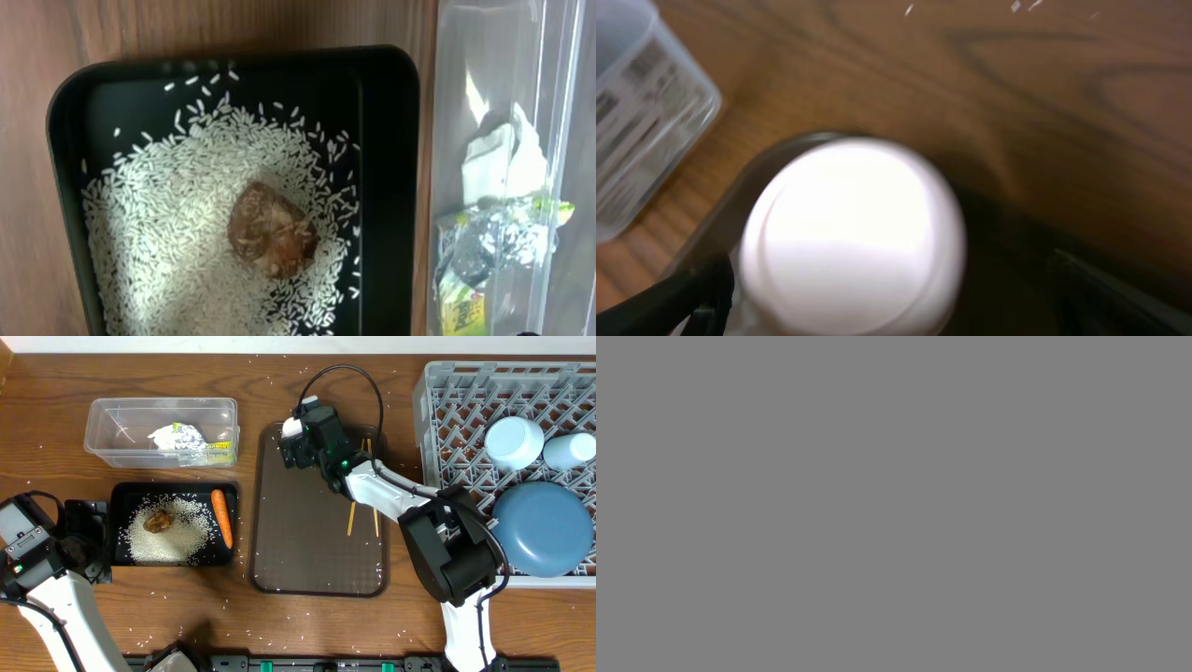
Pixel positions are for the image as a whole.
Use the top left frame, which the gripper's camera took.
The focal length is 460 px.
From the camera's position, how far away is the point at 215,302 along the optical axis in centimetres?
26.4

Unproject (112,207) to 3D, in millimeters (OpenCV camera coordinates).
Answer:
(-92, 19, 226)

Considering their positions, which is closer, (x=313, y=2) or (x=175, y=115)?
(x=175, y=115)

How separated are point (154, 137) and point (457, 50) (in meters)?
0.203

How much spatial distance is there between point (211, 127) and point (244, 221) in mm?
52

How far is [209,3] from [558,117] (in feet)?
0.614

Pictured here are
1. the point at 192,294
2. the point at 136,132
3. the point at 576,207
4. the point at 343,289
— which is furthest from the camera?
the point at 576,207

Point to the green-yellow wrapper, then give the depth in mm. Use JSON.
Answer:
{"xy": [464, 312], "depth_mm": 362}

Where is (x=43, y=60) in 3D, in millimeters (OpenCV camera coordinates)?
(-112, -47, 201)

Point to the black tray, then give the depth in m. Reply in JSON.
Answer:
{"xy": [61, 153], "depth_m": 0.204}

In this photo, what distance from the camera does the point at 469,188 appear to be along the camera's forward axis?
343 millimetres

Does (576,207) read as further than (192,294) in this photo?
Yes

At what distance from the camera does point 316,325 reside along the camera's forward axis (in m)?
0.309

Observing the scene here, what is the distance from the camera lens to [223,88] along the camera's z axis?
0.242 m

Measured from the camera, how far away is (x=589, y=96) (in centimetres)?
34.5

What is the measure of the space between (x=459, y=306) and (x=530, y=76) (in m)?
0.184

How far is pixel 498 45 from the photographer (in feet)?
0.925

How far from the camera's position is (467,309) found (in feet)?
1.184

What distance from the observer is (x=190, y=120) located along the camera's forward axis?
0.237 meters
